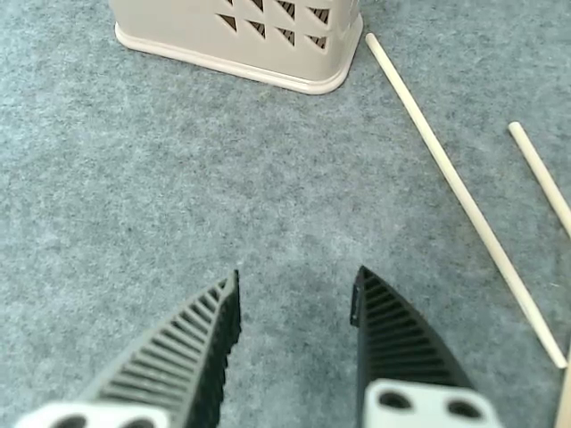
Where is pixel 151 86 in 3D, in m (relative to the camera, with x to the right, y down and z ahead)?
(-0.078, -0.076, 0.239)

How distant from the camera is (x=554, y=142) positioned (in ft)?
0.708

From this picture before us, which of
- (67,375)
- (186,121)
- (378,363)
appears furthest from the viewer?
(186,121)

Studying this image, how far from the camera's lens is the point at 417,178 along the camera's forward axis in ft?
0.687

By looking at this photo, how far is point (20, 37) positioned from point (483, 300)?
310 millimetres

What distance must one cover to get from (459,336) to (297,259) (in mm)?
79

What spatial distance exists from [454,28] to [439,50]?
2.1cm

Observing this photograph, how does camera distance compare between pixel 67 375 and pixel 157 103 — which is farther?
pixel 157 103

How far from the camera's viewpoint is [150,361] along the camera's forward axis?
0.088 meters

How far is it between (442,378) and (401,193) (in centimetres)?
13.6

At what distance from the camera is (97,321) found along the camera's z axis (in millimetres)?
186

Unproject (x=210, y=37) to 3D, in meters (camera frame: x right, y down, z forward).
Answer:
(-0.041, -0.099, 0.226)

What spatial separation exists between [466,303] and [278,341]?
0.284 feet

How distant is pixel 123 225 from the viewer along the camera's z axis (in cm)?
20.4

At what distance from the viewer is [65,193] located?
0.212m

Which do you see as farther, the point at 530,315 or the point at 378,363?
the point at 530,315

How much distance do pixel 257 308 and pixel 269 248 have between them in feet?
0.098

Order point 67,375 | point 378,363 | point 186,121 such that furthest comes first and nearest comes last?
point 186,121 → point 67,375 → point 378,363

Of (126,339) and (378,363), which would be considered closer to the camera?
(378,363)

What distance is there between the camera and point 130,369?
86 mm

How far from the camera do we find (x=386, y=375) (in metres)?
0.082

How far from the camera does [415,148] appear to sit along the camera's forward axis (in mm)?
217

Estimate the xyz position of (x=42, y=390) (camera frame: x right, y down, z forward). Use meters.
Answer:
(-0.104, 0.076, 0.174)
